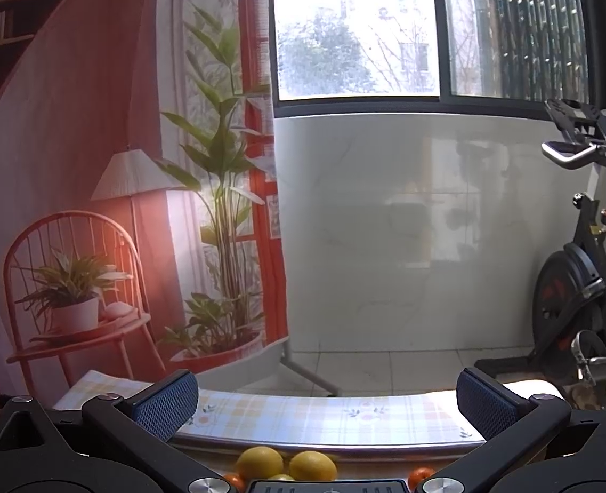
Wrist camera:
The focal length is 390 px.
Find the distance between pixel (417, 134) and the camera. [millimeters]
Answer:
1404 millimeters
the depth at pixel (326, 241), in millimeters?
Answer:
1550 millimeters
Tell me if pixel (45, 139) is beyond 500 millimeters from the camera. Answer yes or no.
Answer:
Yes
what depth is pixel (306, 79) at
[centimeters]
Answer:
153.6 centimeters
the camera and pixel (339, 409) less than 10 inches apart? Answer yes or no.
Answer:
No
